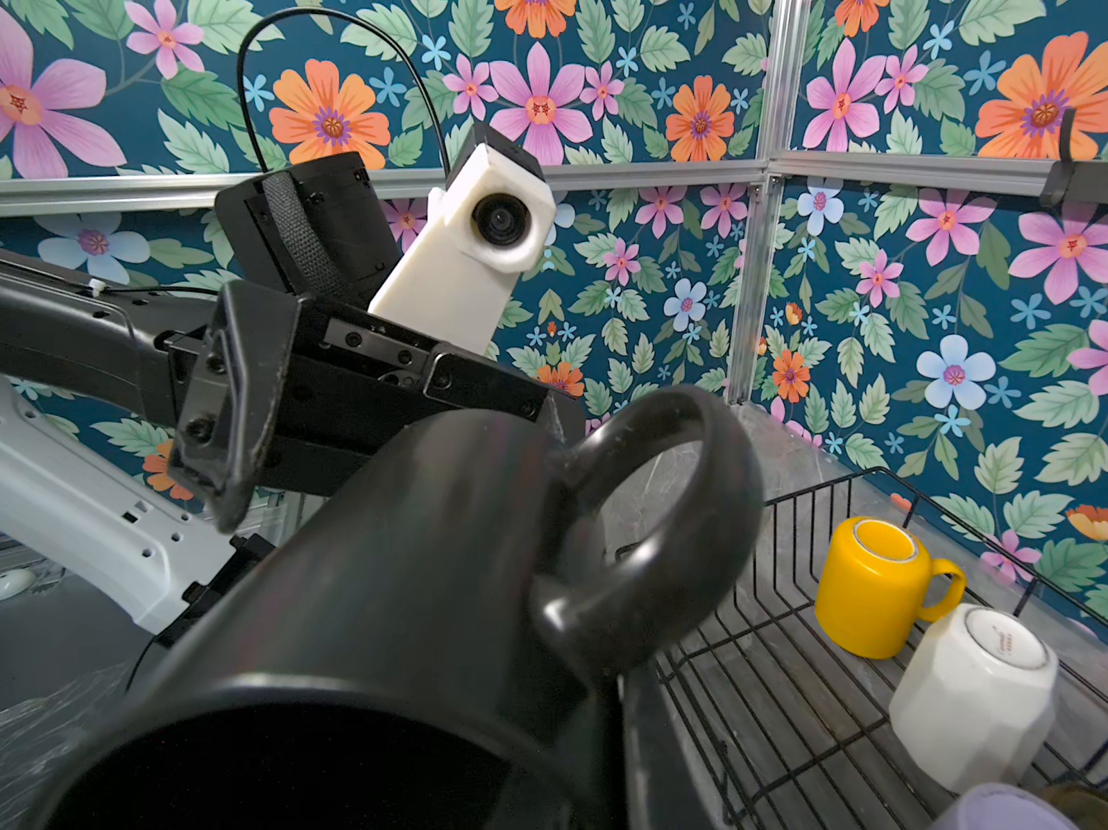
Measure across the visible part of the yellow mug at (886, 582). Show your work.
Actual size ≈ 11.7 cm
Endpoints: (842, 647), (916, 539)
Size in the image = sqrt((916 - 842)^2 + (647 - 539)^2) = 131 px
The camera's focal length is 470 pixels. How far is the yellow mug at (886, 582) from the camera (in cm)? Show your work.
Distance = focal length * actual size / size in the image = 470 * 11.7 / 131 = 42.0 cm
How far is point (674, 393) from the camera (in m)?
0.099
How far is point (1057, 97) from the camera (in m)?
0.446
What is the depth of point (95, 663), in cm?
45.6
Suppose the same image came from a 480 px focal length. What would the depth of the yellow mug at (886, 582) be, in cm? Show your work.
Distance = focal length * actual size / size in the image = 480 * 11.7 / 131 = 42.9 cm
